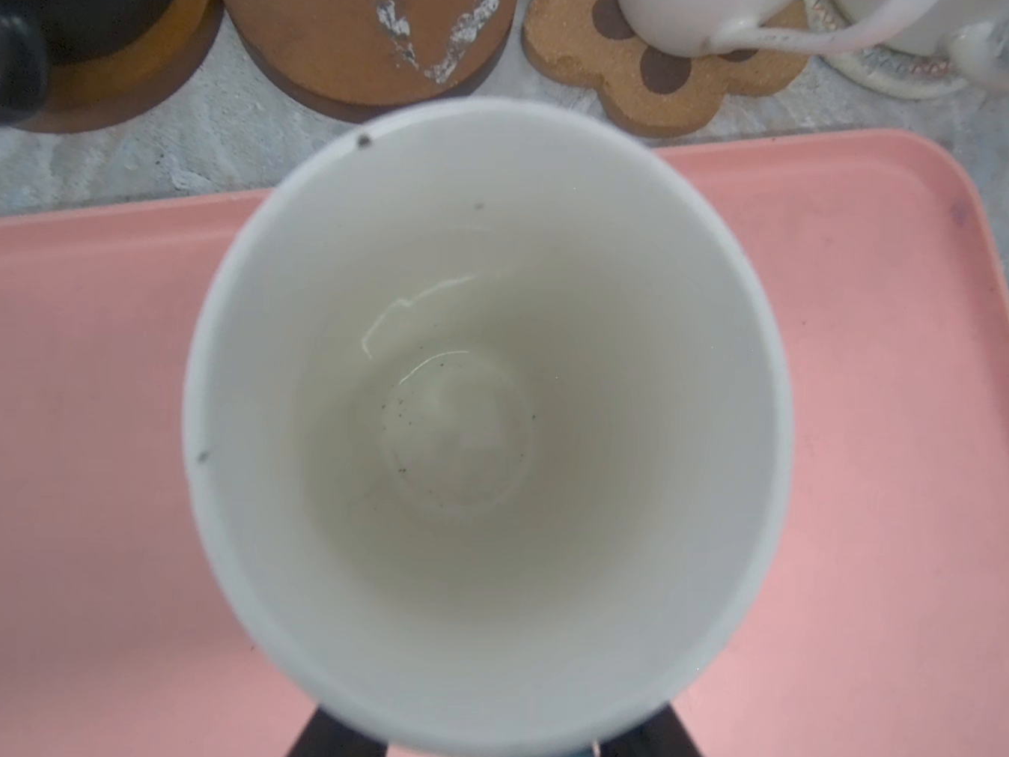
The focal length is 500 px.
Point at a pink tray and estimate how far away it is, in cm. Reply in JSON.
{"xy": [58, 671], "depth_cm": 14.7}
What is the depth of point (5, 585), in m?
0.15
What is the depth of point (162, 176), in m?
0.17
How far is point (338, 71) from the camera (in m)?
0.18
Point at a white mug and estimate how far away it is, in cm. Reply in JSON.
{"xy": [488, 434], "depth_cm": 16.3}
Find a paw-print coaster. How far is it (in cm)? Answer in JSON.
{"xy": [662, 94], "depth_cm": 19.6}
